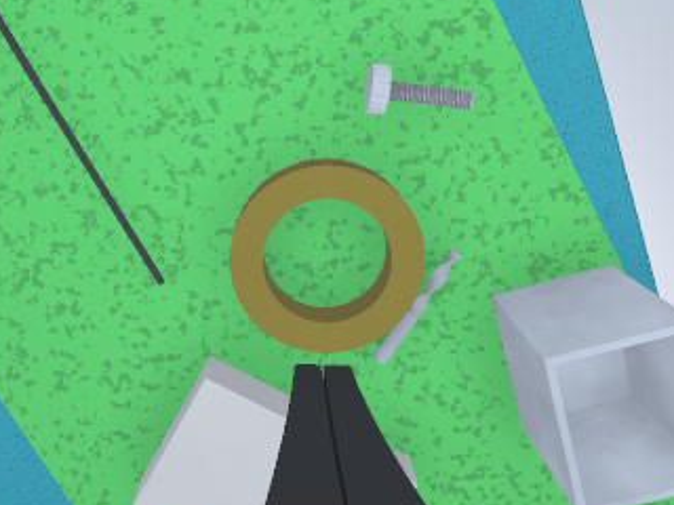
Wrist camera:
The z-distance from the camera to the box at pixel (222, 459) is 41.8 cm.
The z-distance from the camera to the bolt at pixel (409, 93) is 36.9 cm.
The z-distance from the camera to the bin at pixel (609, 396) is 45.5 cm.
The z-distance from the camera to the spot at pixel (403, 459) is 45.2 cm.
The z-distance from the camera to the spot at pixel (133, 453) is 44.7 cm.
The z-distance from the camera to the spot at pixel (386, 384) is 44.5 cm.
The segment joining the box at pixel (222, 459) and the bolt at pixel (409, 93) has a length of 24.8 cm.
